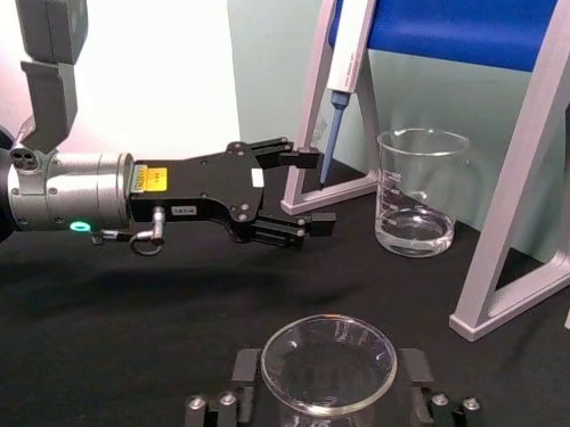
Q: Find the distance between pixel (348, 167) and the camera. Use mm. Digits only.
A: 719
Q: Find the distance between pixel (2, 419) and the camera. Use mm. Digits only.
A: 310
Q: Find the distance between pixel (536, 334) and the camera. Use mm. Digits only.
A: 355
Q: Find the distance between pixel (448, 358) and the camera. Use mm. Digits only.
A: 337
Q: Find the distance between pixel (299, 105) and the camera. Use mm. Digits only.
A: 824
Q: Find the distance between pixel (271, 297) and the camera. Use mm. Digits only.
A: 415
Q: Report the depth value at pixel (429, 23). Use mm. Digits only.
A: 386
